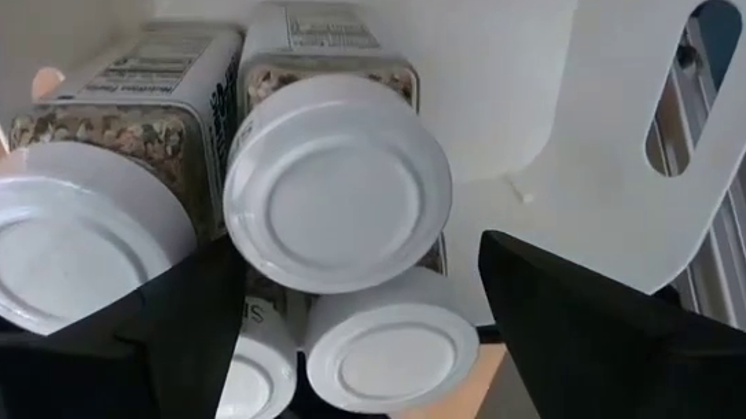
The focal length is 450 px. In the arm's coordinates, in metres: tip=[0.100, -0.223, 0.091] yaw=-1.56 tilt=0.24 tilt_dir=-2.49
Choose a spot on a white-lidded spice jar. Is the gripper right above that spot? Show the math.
White-lidded spice jar: pixel (337, 194)
Where the gripper would land: (359, 254)
Error right in the picture ≈ -0.008 m
Error up in the picture ≈ 0.027 m
Picture right, in the arm's axes = (cos(yaw), sin(yaw)) = (cos(-1.56), sin(-1.56)) = (0.011, -1.000)
Picture up, in the arm's axes = (-sin(yaw), cos(yaw)) = (1.000, 0.011)
Move = error right · picture right + error up · picture up = -0.008 · (0.011, -1.000) + 0.027 · (1.000, 0.011) = (0.027, 0.008) m
Goal = tip + move = (0.100, -0.223) + (0.027, 0.008) = (0.127, -0.215) m
Length of the move = √(0.027² + 0.008²) = 0.028 m
Lined up (within 0.02 m)? 0.028 ≥ 0.02, so no
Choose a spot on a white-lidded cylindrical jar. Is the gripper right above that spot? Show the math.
White-lidded cylindrical jar: pixel (392, 341)
Where the gripper would land: (359, 254)
Error right in the picture ≈ 0.006 m
Error up in the picture ≈ -0.016 m
Picture right, in the arm's axes = (cos(yaw), sin(yaw)) = (cos(-1.56), sin(-1.56)) = (0.011, -1.000)
Picture up, in the arm's axes = (-sin(yaw), cos(yaw)) = (1.000, 0.011)
Move = error right · picture right + error up · picture up = 0.006 · (0.011, -1.000) + (-0.016) · (1.000, 0.011) = (-0.016, -0.006) m
Goal = tip + move = (0.100, -0.223) + (-0.016, -0.006) = (0.084, -0.229) m
Length of the move = √((-0.016)² + (-0.006)²) = 0.017 m
Lined up (within 0.02 m)? 0.017 < 0.02, so yes
